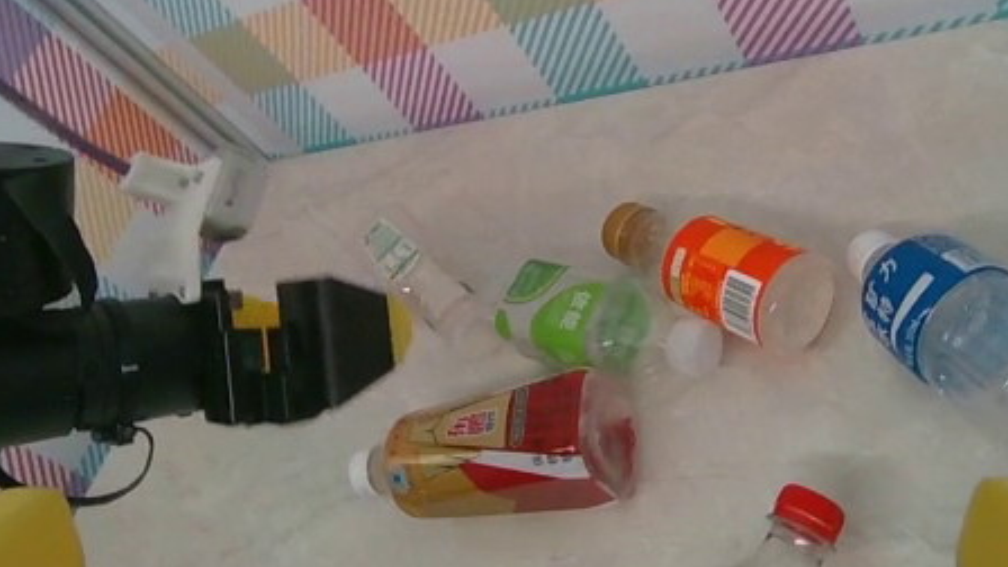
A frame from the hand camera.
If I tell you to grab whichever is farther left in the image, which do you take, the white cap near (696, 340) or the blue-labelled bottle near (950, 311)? the white cap
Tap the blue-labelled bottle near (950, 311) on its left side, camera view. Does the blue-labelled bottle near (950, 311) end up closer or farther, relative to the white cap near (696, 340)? farther
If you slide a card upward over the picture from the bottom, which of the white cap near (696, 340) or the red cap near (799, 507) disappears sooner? the red cap
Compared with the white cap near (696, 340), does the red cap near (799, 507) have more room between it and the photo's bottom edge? no
